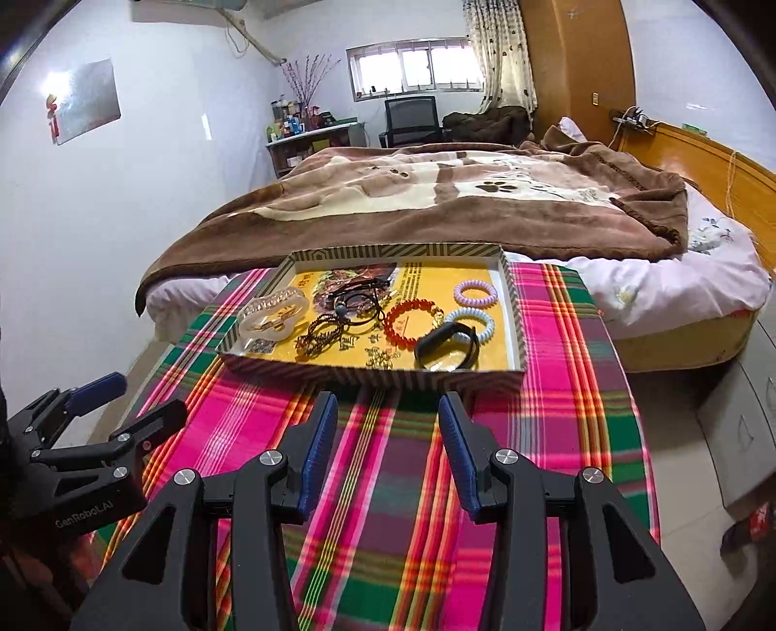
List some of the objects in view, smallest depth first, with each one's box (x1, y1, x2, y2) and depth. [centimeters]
1. black fitness band: [415, 321, 480, 370]; 28.8 cm
2. blue coil hair tie: [445, 307, 495, 346]; 29.6 cm
3. red bead bracelet: [384, 299, 444, 350]; 31.4 cm
4. shallow cardboard tray: [217, 243, 526, 392]; 33.0 cm
5. dark bead bracelet: [295, 314, 347, 357]; 33.5 cm
6. purple coil hair tie: [454, 280, 498, 309]; 34.1 cm
7. brown blanket: [135, 128, 687, 314]; 75.6 cm
8. brown blanket: [443, 106, 532, 146]; 172.4 cm
9. black office chair: [380, 96, 442, 148]; 205.3 cm

